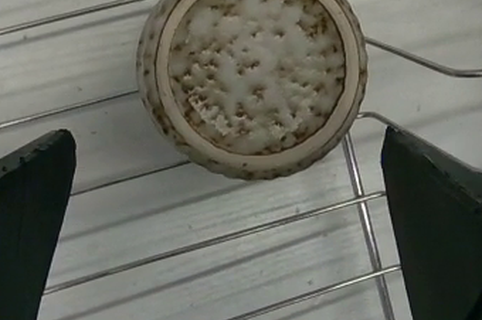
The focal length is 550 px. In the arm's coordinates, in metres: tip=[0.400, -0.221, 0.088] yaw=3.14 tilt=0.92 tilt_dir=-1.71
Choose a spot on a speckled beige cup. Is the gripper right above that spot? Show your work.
Speckled beige cup: at (253, 64)
Where the gripper would land: (220, 171)
Error right in the picture ≈ 0.009 m
Error up in the picture ≈ 0.030 m
Picture right, in the arm's axes = (cos(yaw), sin(yaw)) = (cos(3.14), sin(3.14)) = (-1.000, 0.002)
Picture up, in the arm's axes = (-sin(yaw), cos(yaw)) = (-0.002, -1.000)
Move = error right · picture right + error up · picture up = 0.009 · (-1.000, 0.002) + 0.030 · (-0.002, -1.000) = (-0.009, -0.030) m
Target = tip + move = (0.400, -0.221) + (-0.009, -0.030) = (0.391, -0.251) m
Distance to move = √((-0.009)² + (-0.030)²) = 0.031 m
Lined up (within 0.02 m)? 0.031 ≥ 0.02, so no
